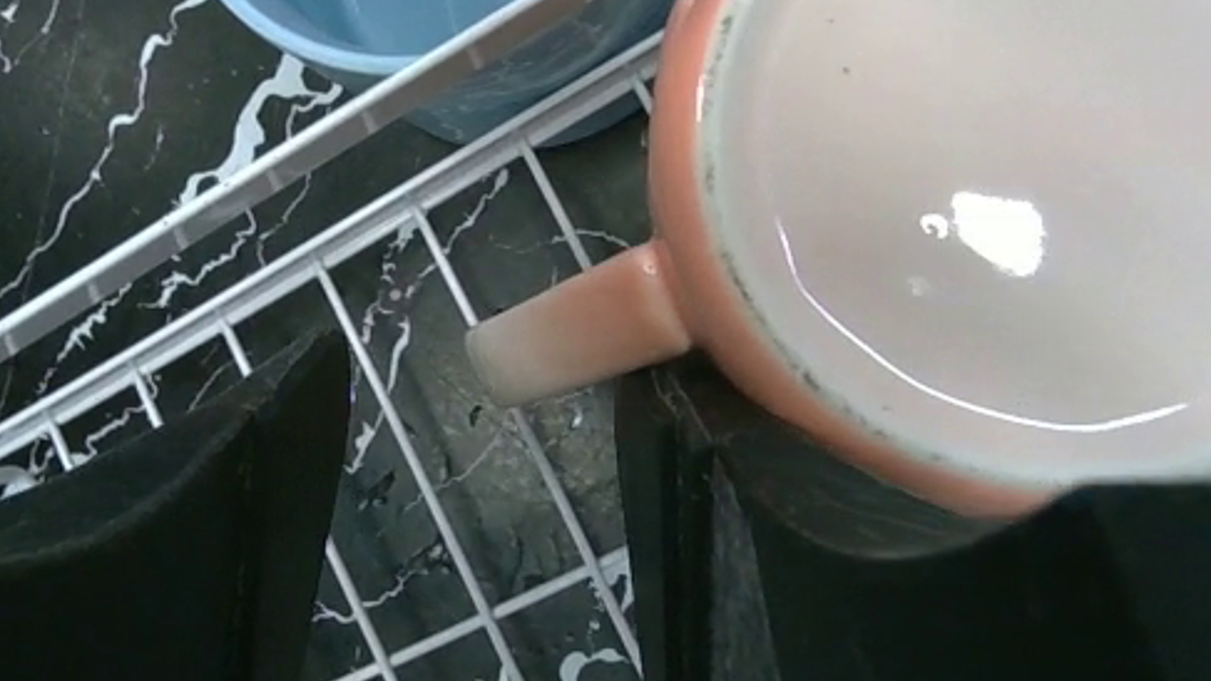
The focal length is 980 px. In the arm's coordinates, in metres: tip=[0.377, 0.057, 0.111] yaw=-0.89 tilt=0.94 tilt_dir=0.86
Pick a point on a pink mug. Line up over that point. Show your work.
Pink mug: pixel (990, 127)
Where the gripper would land: (586, 316)
Gap right in the picture ≈ 0.063 m
Gap up in the picture ≈ 0.025 m
Picture right, in the arm's axes = (cos(yaw), sin(yaw)) = (cos(-0.89), sin(-0.89)) = (0.629, -0.777)
Picture up, in the arm's axes = (-sin(yaw), cos(yaw)) = (0.777, 0.629)
Move = gap right · picture right + gap up · picture up = 0.063 · (0.629, -0.777) + 0.025 · (0.777, 0.629) = (0.059, -0.033) m
New position = tip + move = (0.377, 0.057) + (0.059, -0.033) = (0.436, 0.024) m
Length of the move = √(0.059² + (-0.033)²) = 0.068 m
Lined up already (within 0.02 m)? 0.068 ≥ 0.02, so no
